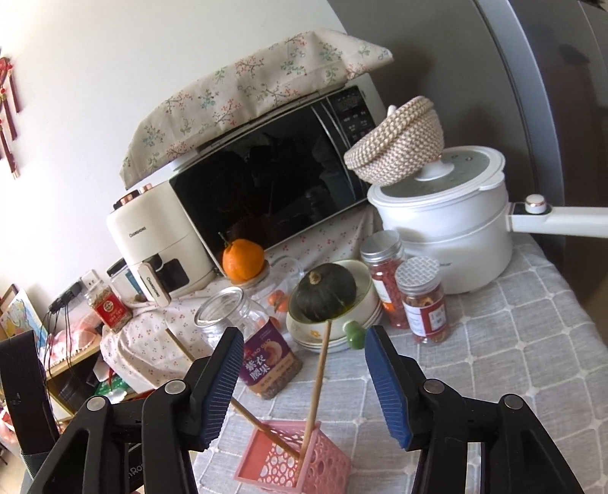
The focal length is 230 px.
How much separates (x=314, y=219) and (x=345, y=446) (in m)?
0.462

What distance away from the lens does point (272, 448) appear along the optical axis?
25.2 centimetres

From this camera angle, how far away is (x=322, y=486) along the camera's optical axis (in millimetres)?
199

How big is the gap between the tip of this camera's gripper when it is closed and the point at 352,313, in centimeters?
27.8

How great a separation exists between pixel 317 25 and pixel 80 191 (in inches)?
40.12

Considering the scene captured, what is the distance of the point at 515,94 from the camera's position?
31.9 cm

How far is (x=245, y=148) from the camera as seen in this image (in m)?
0.529

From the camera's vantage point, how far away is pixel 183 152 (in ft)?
1.568

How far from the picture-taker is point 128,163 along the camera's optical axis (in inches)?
17.58

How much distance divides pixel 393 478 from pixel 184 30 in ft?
3.907

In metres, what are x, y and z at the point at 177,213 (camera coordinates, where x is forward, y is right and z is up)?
(0.646, -0.321, 0.105)

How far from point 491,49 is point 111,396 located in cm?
134.2

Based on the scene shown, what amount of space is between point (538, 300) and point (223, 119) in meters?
0.627

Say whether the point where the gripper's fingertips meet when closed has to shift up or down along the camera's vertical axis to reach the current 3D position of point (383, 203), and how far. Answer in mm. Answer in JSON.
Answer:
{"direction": "up", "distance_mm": 112}

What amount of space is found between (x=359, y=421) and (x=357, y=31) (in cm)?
97.4

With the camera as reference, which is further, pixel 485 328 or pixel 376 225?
pixel 376 225

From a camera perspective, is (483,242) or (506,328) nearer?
(506,328)

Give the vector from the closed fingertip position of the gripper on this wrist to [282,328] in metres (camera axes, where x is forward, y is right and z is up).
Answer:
(0.405, -0.046, -0.107)

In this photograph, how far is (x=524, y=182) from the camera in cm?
41.3

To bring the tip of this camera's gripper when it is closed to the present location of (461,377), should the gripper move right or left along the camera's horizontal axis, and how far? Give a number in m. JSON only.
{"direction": "right", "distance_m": 0.197}

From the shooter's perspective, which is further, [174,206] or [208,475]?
[174,206]

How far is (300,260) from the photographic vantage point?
0.671m

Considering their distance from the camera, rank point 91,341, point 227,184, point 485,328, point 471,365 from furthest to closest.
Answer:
point 91,341, point 227,184, point 485,328, point 471,365

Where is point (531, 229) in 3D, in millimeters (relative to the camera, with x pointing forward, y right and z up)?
(310, 334, 38)

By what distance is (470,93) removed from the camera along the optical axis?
0.427 metres

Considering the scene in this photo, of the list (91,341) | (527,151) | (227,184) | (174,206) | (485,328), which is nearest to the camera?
(485,328)

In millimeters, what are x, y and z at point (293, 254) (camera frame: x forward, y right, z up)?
(664, -28, 1)
